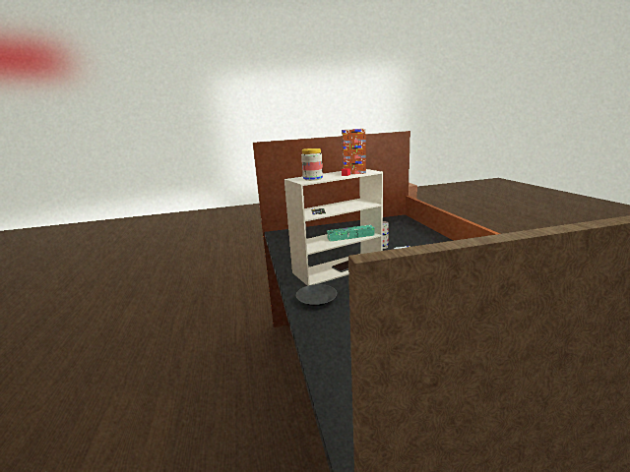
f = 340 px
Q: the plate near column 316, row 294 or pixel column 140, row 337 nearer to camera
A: The plate near column 316, row 294.
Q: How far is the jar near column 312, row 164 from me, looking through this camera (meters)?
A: 1.29 m.
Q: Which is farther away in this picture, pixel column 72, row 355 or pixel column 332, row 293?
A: Pixel column 72, row 355.
